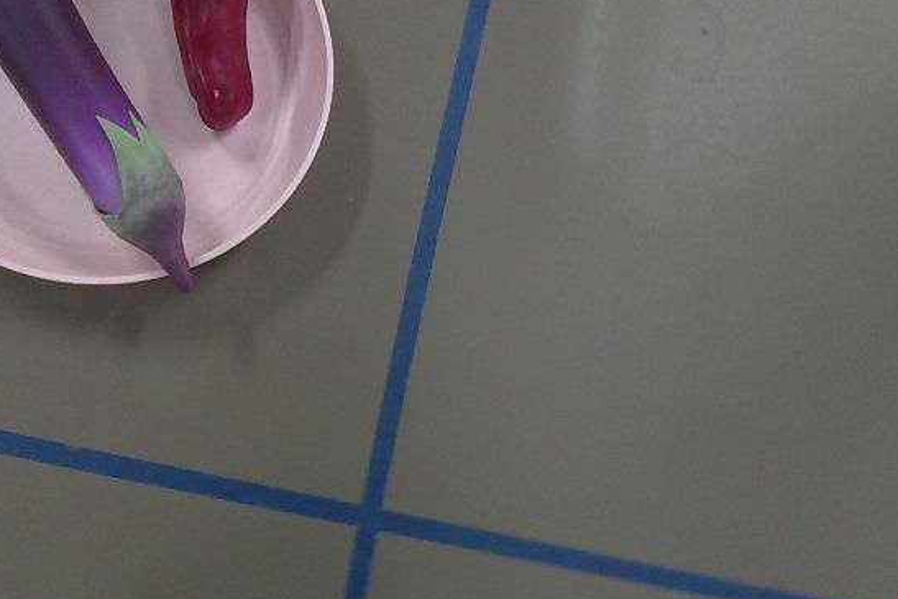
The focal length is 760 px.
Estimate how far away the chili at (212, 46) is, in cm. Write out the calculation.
True size ~ 3.0 cm
Edges: (179, 46), (246, 46)
Apparent size = 246 - 179 = 67 px
Distance from the camera = focal length * true size / apparent size = 760 * 3.0 / 67 = 34.0 cm
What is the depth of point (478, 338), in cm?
36.9
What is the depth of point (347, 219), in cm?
36.8
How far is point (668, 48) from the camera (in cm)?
39.9
